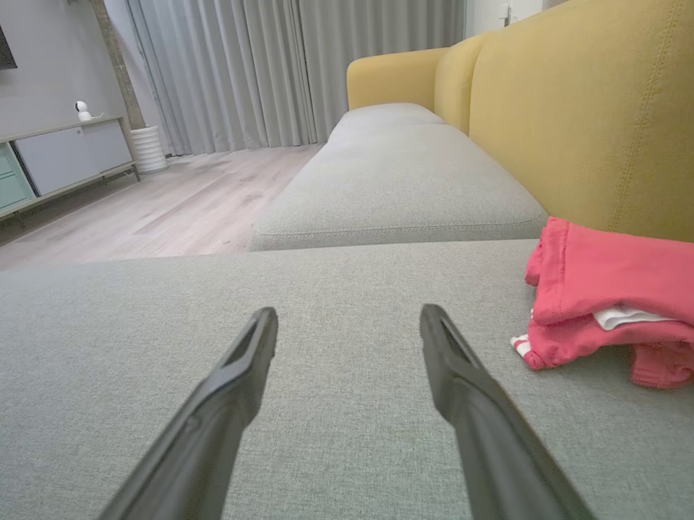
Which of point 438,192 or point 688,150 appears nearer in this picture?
point 688,150

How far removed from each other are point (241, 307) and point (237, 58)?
3.823m

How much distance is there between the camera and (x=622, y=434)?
187 mm

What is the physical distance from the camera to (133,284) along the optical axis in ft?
1.327

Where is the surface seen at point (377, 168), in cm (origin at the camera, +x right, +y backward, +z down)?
(6.8, -82.8, -20.7)

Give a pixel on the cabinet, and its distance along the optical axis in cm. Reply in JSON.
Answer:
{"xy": [61, 156], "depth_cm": 219.7}

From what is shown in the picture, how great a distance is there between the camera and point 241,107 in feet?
12.067

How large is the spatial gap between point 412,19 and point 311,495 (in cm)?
379.4

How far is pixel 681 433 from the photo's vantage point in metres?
0.185

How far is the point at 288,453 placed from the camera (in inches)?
7.63

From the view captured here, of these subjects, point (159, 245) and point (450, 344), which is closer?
point (450, 344)

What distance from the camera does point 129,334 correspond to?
1.008 feet

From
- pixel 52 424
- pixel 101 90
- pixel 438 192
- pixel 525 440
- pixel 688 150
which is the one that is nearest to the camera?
pixel 525 440

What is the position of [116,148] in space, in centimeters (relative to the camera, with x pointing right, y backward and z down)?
(-173.3, -269.4, -84.0)

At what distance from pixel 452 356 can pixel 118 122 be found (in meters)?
3.350

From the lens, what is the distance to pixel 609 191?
533mm

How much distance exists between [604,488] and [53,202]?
340.0 centimetres

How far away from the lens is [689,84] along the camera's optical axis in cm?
43.4
